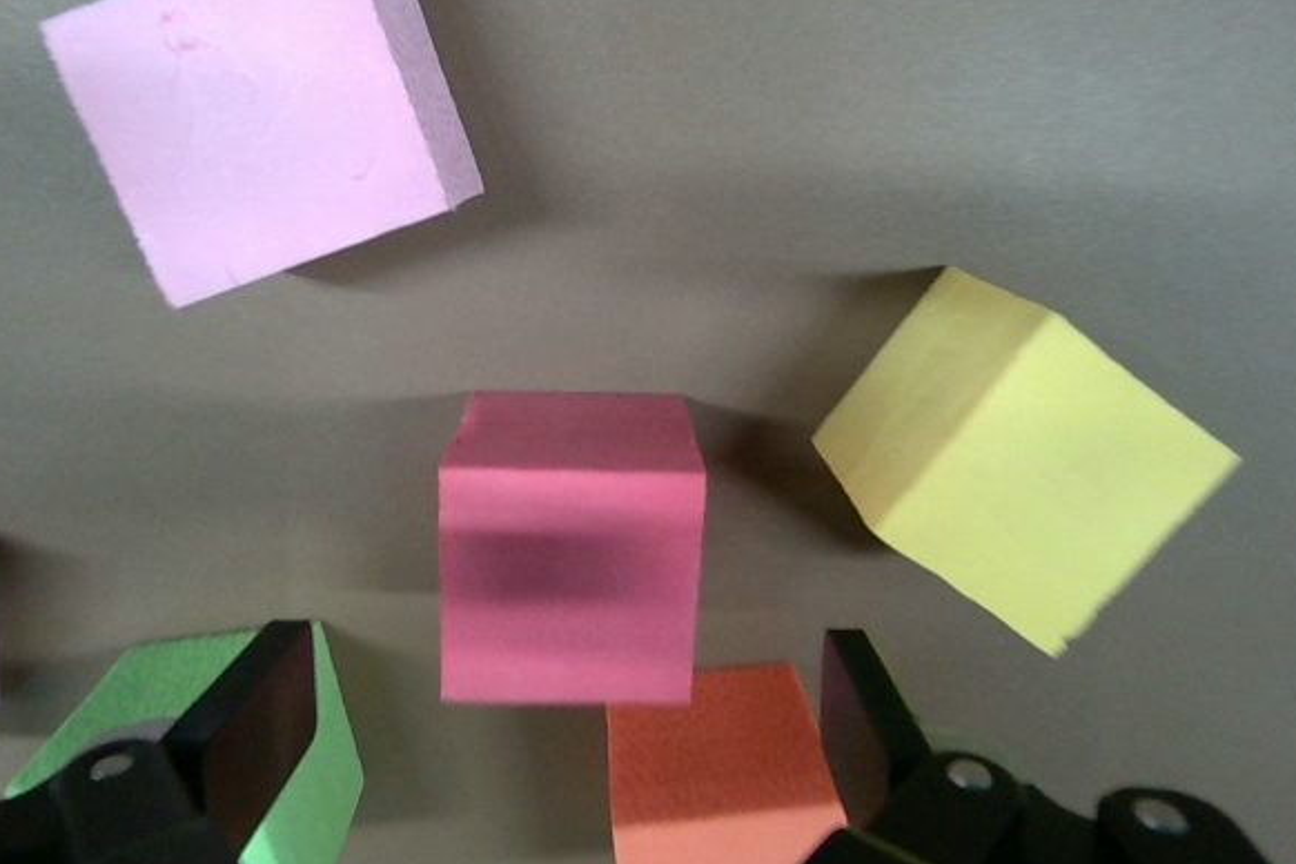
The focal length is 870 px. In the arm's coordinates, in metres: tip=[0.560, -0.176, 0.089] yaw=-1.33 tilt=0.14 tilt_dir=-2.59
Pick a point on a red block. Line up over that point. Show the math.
Red block: at (568, 548)
Spot straight below the gripper: (572, 585)
Offset right in the picture ≈ 0.000 m
Offset up in the picture ≈ 0.008 m
Picture right, in the arm's axes = (cos(yaw), sin(yaw)) = (cos(-1.33), sin(-1.33)) = (0.238, -0.971)
Picture up, in the arm's axes = (-sin(yaw), cos(yaw)) = (0.971, 0.238)
Move = offset right × picture right + offset up × picture up = 0.000 × (0.238, -0.971) + 0.008 × (0.971, 0.238) = (0.008, 0.002) m
Target = tip + move = (0.560, -0.176) + (0.008, 0.002) = (0.568, -0.174) m
Length of the move = √(0.008² + 0.002²) = 0.008 m
Lined up already (within 0.02 m)? 0.008 < 0.02, so yes
